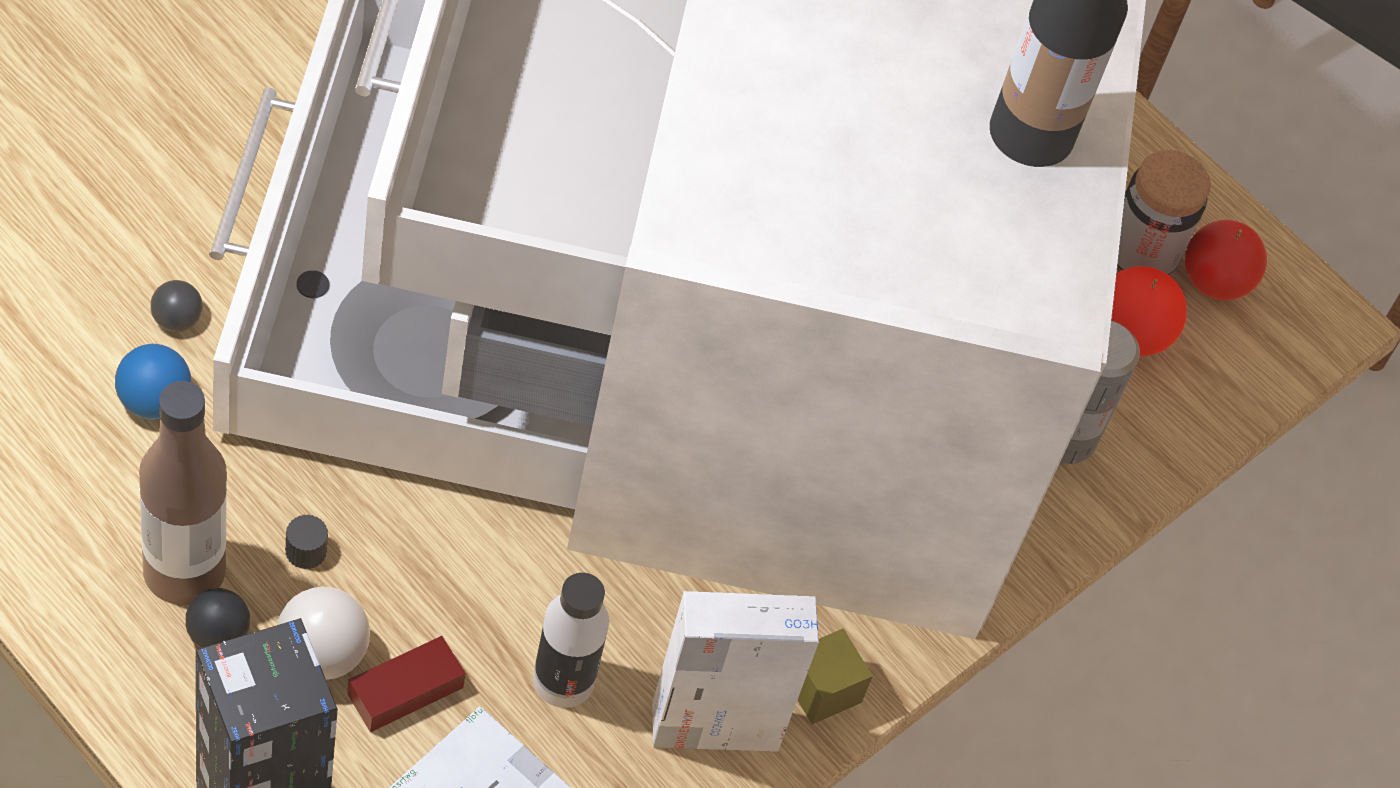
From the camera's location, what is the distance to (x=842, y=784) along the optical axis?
2946 millimetres

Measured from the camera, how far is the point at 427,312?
225.7 cm

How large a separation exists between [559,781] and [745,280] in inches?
15.67

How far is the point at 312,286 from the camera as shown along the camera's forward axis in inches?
88.86

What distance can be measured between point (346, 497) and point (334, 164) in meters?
0.299

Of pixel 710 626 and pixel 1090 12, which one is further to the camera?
pixel 710 626

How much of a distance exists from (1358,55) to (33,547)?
2.029 m

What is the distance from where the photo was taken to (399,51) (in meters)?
2.398

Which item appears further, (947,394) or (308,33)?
(308,33)

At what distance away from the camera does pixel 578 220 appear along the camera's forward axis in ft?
6.683

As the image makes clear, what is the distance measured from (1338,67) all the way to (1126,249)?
4.274 feet

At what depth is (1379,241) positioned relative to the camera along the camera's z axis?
3.432 metres

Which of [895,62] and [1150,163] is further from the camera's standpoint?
[1150,163]

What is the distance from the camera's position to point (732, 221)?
1.912 m

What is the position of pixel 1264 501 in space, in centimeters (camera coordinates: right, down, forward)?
(62.3, 11.9, 320.7)

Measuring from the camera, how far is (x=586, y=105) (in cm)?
209.4

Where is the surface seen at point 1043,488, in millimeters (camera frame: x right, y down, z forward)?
(238, 65, 2010)

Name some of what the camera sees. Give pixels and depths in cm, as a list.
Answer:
- block (406, 683): 208.1 cm
- bottle (572, 642): 203.4 cm
